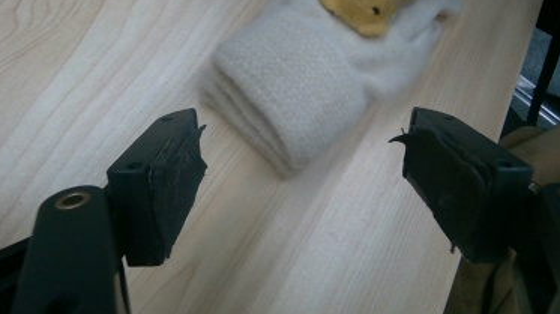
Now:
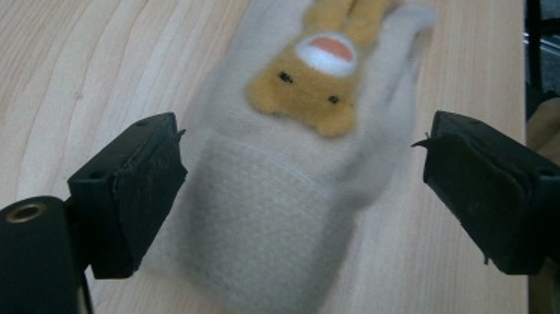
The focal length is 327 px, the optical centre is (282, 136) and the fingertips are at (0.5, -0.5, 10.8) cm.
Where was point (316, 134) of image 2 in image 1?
[356, 33]
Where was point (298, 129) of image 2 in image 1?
[345, 25]
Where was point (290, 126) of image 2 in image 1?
[340, 21]
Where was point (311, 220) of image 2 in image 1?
[338, 82]
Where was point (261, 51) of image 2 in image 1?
out of view
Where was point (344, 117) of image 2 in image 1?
[379, 27]
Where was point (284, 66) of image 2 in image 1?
out of view
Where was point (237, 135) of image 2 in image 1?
[305, 14]
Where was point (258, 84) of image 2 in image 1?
out of view
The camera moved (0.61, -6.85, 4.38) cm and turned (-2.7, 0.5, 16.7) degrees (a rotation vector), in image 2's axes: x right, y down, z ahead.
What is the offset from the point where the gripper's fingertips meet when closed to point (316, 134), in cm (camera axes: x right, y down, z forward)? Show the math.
Same point in image 1: (356, 33)
Lens distortion: small
Without the rotation = (356, 33) rotated by (2.7, -0.5, -16.7) degrees = (319, -1)
Shift in y = -1 − 134 = -135 px
Pixels from centre = -1 − 136 = -137 px
Depth = (focal length × move down − pixels from centre × move ahead) / shift = (327 × (-6.85) − (-137) × 4.38) / (-135) = (-2239.95 − (-600.06)) / (-135) = -1639.89 / (-135) = 12.1 cm
Right of the camera = (x − centre x) × depth / focal length = (316 − 282) × 12.1 / 327 = 1.3 cm
Down from the camera = (y − centre y) × depth / focal length = (134 − 136) × 12.1 / 327 = -0.1 cm
Offset = (right, down, depth) − fingertips = (1.3, -0.1, 12.1) − (0.5, -0.5, 10.8) = (0.8, 0.4, 1.3) cm
Between the fingers? maybe
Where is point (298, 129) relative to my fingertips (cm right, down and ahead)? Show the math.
Same point in image 1: (345, 25)
Lens distortion: small
Without the rotation = (345, 25) rotated by (2.7, -0.5, -16.7) degrees = (306, -5)
Shift in y = -5 − 129 = -134 px
Pixels from centre = -5 − 136 = -141 px
Depth = (focal length × move down − pixels from centre × move ahead) / shift = (327 × (-6.85) − (-141) × 4.38) / (-134) = (-2239.95 − (-617.58)) / (-134) = -1622.37 / (-134) = 12.1 cm
Right of the camera = (x − centre x) × depth / focal length = (298 − 282) × 12.1 / 327 = 0.6 cm
Down from the camera = (y − centre y) × depth / focal length = (129 − 136) × 12.1 / 327 = -0.3 cm
Offset = (right, down, depth) − fingertips = (0.6, -0.3, 12.1) − (0.5, -0.5, 10.8) = (0.1, 0.2, 1.3) cm
Between the fingers? maybe
